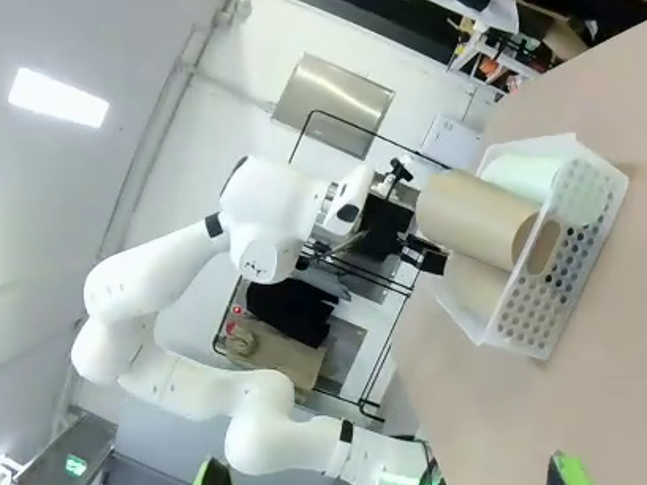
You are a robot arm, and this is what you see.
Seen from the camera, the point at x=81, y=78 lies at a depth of 2.697 metres.
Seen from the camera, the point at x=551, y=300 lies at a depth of 0.492 metres.
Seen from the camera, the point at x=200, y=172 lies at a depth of 4.213 metres.
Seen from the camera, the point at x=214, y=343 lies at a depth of 4.260 metres.
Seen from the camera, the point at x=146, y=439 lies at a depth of 4.176 metres.
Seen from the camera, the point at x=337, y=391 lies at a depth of 4.251 metres.
